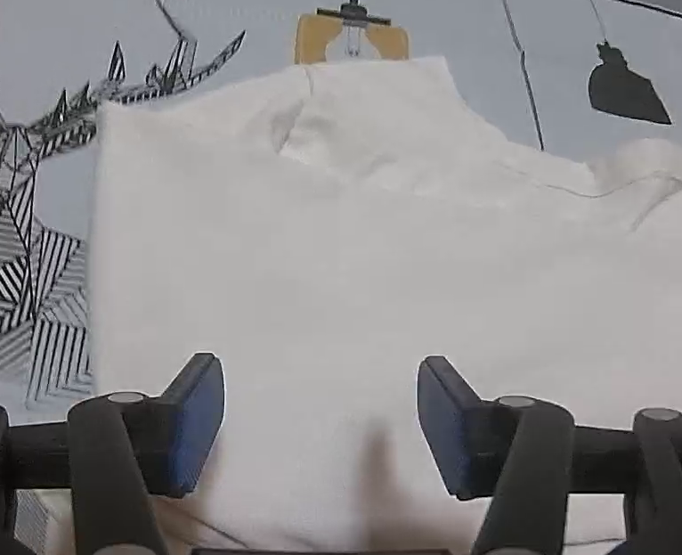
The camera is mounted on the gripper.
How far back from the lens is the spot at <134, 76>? Approx. 11.6 inches.
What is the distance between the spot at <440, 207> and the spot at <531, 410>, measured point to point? Approx. 7.3 inches.
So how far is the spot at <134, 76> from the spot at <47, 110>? Approx. 1.8 inches.
